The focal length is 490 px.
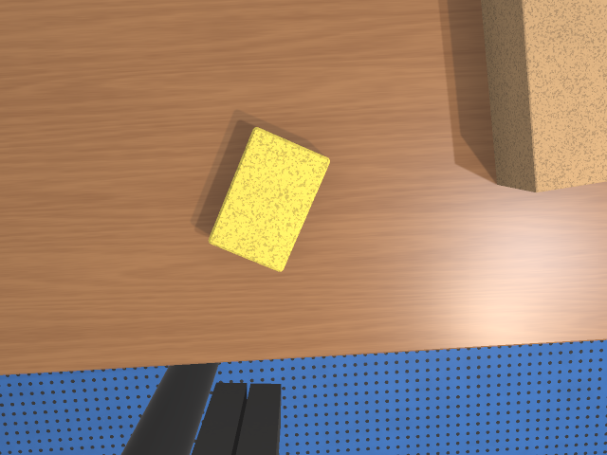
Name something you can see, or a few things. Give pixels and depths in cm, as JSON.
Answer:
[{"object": "sponge", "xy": [268, 199], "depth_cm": 38.8}]

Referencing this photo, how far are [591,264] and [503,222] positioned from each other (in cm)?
9.0

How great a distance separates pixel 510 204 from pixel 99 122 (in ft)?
1.149

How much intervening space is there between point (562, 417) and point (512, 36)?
1.071 meters

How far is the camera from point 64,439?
1.106m

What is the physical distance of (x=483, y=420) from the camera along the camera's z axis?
112.7 cm

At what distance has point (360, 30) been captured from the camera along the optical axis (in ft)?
1.285

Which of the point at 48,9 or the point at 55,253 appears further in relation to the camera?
the point at 55,253

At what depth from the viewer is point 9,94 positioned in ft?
1.288

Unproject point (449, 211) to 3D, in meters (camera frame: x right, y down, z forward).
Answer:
(0.124, -0.013, 0.419)

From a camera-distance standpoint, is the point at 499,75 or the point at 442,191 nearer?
the point at 499,75

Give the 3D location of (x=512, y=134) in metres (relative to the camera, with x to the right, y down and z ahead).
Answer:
(0.159, -0.071, 0.371)

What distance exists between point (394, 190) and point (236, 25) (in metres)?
0.185

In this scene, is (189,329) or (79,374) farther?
(79,374)

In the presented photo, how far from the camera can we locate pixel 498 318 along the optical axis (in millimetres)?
437

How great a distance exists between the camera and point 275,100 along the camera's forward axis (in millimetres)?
399

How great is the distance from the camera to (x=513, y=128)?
36.8 cm

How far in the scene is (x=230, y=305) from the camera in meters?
0.428
